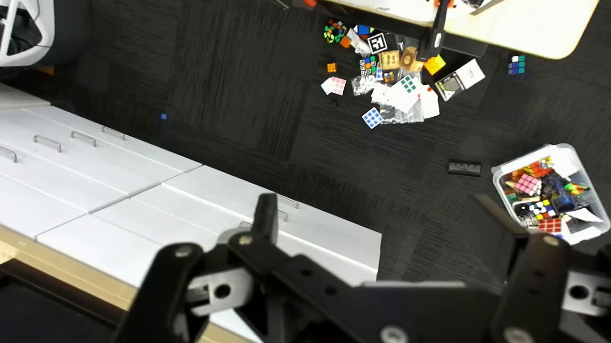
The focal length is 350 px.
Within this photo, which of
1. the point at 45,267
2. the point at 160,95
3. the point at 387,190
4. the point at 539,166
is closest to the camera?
the point at 45,267

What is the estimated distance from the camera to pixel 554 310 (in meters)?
0.080

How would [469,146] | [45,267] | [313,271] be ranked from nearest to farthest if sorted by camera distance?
[313,271] → [45,267] → [469,146]

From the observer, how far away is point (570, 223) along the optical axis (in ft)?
3.961

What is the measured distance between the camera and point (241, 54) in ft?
4.804

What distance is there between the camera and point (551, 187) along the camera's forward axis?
1.186m

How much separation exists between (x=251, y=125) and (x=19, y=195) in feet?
2.761

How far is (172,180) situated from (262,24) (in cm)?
71.0

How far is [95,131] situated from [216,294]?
1672 millimetres

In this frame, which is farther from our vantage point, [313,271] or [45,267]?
[45,267]

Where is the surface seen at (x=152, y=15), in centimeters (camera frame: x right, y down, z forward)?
(-67.3, -67.9, 151.6)

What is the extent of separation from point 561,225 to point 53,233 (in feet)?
4.887

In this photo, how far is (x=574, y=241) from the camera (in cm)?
119.8

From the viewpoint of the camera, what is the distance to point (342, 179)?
4.890ft

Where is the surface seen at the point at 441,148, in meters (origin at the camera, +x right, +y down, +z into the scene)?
(0.520, -0.093, 1.359)

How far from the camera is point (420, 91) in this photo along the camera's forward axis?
1.320 m

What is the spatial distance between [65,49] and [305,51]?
109.7cm

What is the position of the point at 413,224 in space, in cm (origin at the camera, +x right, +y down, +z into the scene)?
(44.1, 21.6, 146.0)

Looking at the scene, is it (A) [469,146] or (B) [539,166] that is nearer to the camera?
(B) [539,166]

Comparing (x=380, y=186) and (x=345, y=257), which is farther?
(x=380, y=186)

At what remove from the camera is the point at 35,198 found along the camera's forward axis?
0.938 meters

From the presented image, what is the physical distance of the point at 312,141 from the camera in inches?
58.41

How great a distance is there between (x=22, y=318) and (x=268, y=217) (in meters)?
0.771
